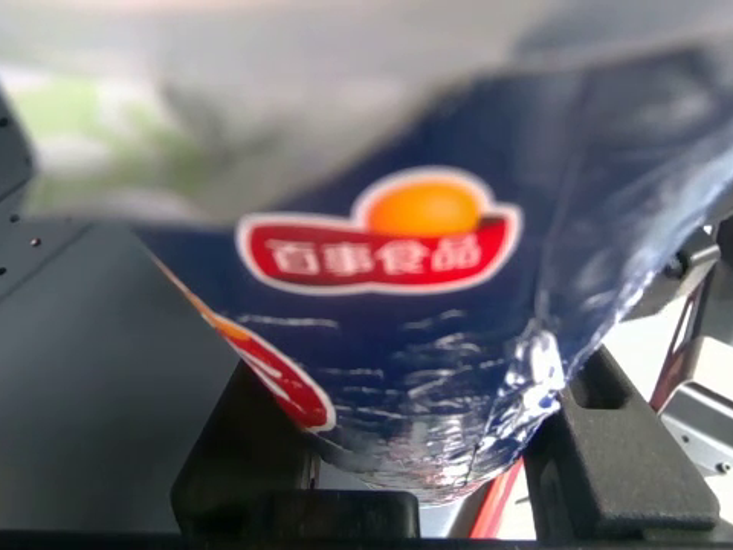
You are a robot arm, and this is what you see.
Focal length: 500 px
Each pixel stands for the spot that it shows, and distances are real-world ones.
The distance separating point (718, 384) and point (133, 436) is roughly 410 mm.
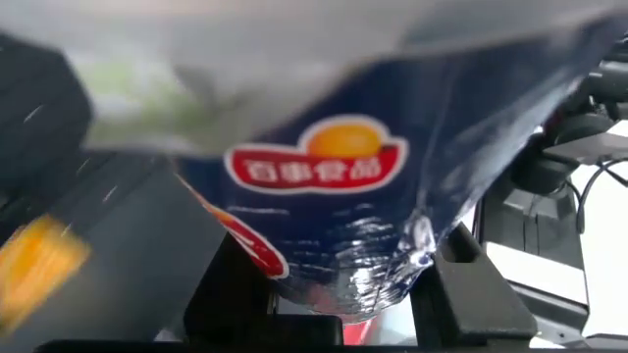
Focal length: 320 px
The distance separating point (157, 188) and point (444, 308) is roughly 410 mm.
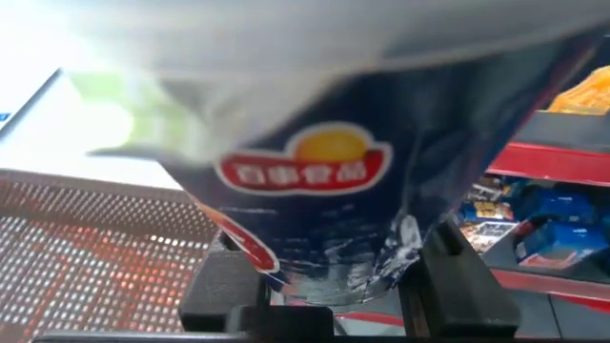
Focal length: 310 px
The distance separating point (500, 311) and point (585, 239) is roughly 666 mm.
